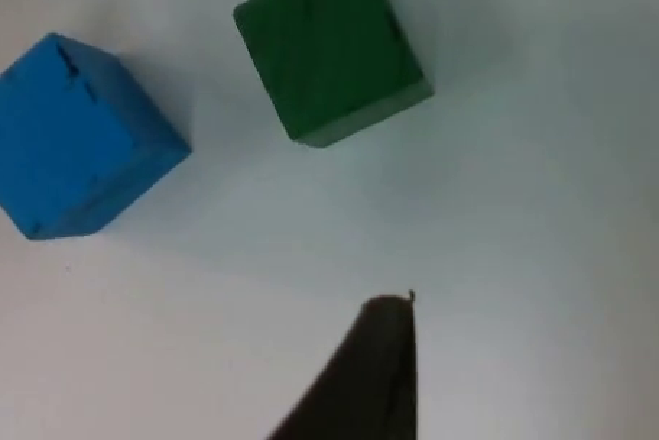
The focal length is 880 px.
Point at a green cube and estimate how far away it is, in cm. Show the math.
Pixel: (330, 49)
Endpoints: (265, 85), (396, 20)
Apparent size = √((396 - 265)² + (85 - 20)²) = 146 px
Real size ≈ 4.8 cm
Depth = focal length · real size / apparent size = 880 · 4.8 / 146 = 28.9 cm
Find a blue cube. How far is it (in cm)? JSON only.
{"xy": [83, 142], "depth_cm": 29.4}
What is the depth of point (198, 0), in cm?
34.7
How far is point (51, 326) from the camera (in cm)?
33.8
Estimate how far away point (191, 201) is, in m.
0.340
